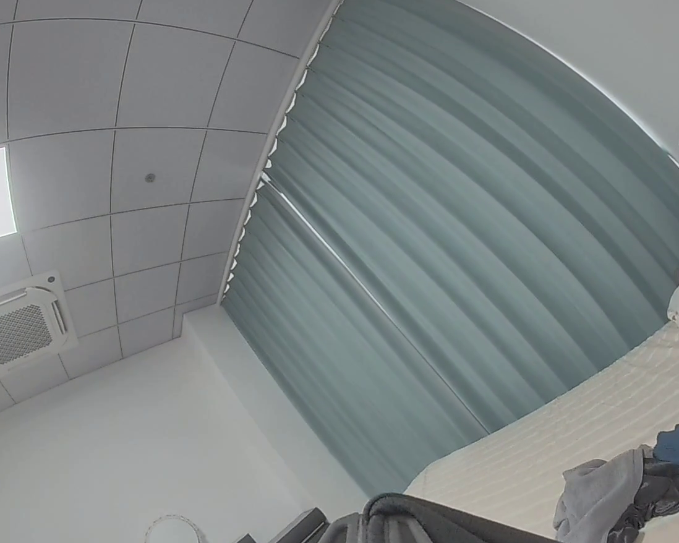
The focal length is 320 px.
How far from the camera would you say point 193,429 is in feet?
9.11

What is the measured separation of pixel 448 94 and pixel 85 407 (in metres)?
3.85

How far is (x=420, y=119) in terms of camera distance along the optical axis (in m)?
1.73

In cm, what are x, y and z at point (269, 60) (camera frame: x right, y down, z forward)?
(-46.9, -141.2, 200.3)

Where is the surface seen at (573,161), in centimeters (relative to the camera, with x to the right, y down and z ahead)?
(104.3, -55.8, 126.1)

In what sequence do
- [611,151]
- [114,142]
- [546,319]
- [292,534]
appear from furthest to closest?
1. [292,534]
2. [114,142]
3. [546,319]
4. [611,151]

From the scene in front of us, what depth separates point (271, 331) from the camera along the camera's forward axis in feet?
9.91

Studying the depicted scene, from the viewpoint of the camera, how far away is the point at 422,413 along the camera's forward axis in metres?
2.02

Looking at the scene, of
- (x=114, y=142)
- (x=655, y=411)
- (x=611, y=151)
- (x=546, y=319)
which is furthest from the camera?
(x=114, y=142)

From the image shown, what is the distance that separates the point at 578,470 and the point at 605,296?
1.14 meters

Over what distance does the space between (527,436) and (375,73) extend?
208.5 cm

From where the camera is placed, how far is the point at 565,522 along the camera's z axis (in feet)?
1.35

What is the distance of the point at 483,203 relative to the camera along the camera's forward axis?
1.58 metres

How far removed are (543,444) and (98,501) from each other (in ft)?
10.98

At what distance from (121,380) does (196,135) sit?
247.9cm

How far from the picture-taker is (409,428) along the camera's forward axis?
2114mm

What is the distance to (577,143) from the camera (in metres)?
1.23

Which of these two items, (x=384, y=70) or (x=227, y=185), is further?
(x=227, y=185)

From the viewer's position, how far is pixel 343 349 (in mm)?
2417

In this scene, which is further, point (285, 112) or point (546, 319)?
point (285, 112)

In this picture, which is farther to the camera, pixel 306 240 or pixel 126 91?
pixel 306 240

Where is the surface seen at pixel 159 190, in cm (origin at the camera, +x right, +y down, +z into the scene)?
(-126.3, -61.2, 215.7)

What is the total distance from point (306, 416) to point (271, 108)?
270.0cm
